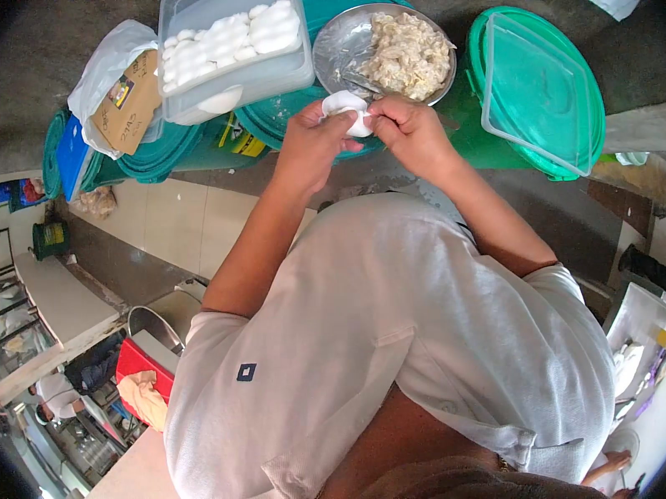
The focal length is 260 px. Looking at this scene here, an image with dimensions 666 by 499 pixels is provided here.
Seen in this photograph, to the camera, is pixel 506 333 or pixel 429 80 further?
pixel 429 80

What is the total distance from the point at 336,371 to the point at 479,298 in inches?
5.09

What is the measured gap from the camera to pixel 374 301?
0.679ft

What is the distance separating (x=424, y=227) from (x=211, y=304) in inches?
11.40

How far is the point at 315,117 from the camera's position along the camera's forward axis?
0.884ft

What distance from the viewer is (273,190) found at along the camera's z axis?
271 millimetres

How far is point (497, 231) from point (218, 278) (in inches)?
14.45

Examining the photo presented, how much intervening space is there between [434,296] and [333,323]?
84mm

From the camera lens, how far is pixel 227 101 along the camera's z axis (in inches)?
13.82

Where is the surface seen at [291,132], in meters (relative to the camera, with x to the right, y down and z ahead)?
(-0.048, -0.131, 0.264)

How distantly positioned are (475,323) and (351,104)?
0.275 m

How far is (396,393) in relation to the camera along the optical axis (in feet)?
0.492

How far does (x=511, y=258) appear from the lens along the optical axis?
0.910 feet

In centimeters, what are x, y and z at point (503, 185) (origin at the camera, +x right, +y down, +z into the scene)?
(91.5, -34.0, 112.3)

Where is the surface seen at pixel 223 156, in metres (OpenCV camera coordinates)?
(-0.340, -0.284, 0.702)

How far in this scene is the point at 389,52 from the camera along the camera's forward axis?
1.065 ft

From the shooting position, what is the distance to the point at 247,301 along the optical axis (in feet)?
0.984

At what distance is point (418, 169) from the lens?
0.872ft

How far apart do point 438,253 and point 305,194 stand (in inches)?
6.38
